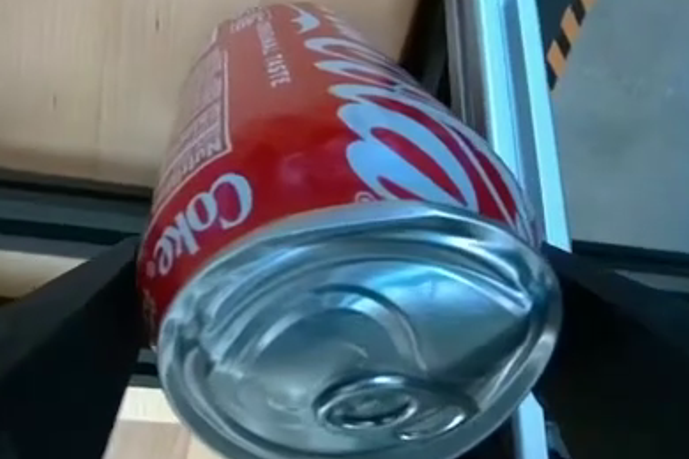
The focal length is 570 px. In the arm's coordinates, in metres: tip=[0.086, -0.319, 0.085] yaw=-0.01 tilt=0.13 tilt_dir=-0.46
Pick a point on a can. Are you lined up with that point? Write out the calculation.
Can: at (350, 290)
Going straight down, the gripper lands at: (319, 260)
Error right in the image ≈ -0.002 m
Error up in the image ≈ 0.014 m, ignoring height (the point only appears below the landing spot because of the viewpoint)
Image right, in the arm's axes = (cos(yaw), sin(yaw)) = (cos(-0.01), sin(-0.01)) = (1.000, -0.010)
Image up, in the arm's axes = (-sin(yaw), cos(yaw)) = (0.010, 1.000)
Move = error right × image right + error up × image up = -0.002 × (1.000, -0.010) + 0.014 × (0.010, 1.000) = (-0.002, 0.014) m
New position = tip + move = (0.086, -0.319) + (-0.002, 0.014) = (0.084, -0.305) m
Distance to move = √((-0.002)² + 0.014²) = 0.014 m
Lined up (within 0.02 m)? 0.014 < 0.02, so yes
